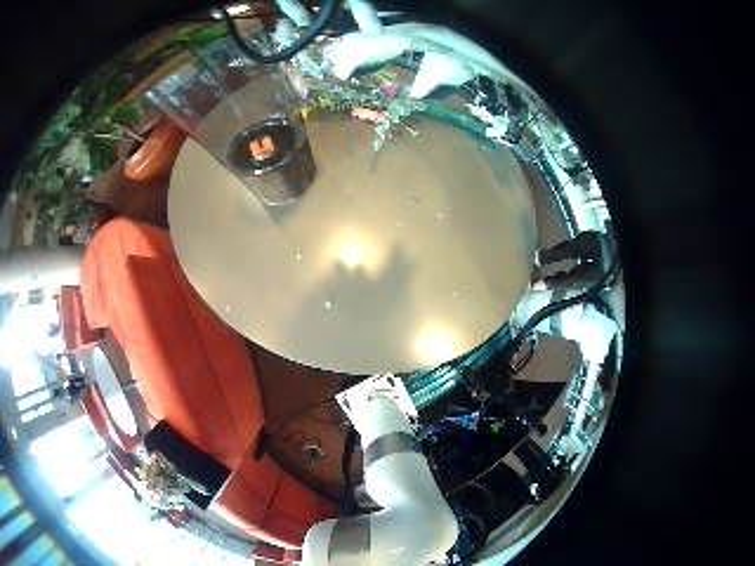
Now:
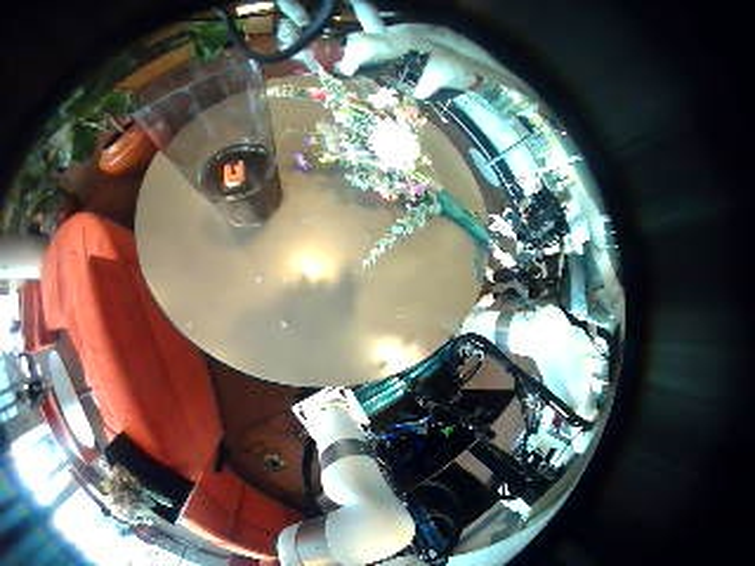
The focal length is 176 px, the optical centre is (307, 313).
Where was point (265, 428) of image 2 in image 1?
[306, 417]
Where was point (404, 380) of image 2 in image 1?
[457, 369]
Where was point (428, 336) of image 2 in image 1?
[484, 317]
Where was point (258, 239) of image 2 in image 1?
[294, 216]
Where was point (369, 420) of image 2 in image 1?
[417, 413]
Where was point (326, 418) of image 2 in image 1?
[373, 409]
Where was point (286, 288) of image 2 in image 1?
[329, 269]
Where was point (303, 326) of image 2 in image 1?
[348, 307]
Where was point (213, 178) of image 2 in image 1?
[242, 153]
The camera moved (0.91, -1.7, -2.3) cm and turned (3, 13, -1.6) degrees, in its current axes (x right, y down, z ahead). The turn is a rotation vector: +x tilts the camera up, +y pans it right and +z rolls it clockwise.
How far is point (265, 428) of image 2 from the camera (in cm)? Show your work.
Same point in image 1: (306, 417)
Lens distortion: too large to triangulate
Depth by eye: about 100.4 cm
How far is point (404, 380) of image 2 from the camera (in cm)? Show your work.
Same point in image 1: (457, 369)
Lens distortion: too large to triangulate
Depth by eye: about 39.1 cm
